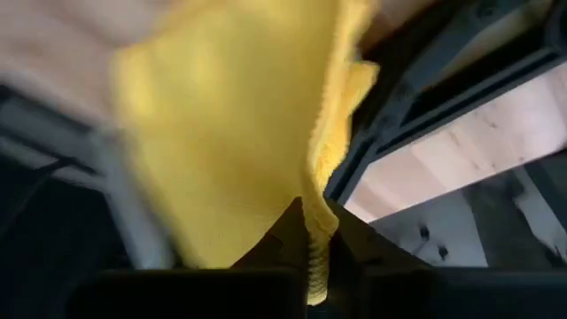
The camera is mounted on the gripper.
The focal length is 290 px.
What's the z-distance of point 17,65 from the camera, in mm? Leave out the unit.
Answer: 217
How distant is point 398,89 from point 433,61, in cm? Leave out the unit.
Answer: 2.7
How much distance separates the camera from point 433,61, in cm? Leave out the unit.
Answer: 17.1
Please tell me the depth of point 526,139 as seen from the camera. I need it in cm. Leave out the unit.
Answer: 24.2
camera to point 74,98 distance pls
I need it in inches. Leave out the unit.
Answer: 9.3
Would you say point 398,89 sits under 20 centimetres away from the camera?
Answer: Yep
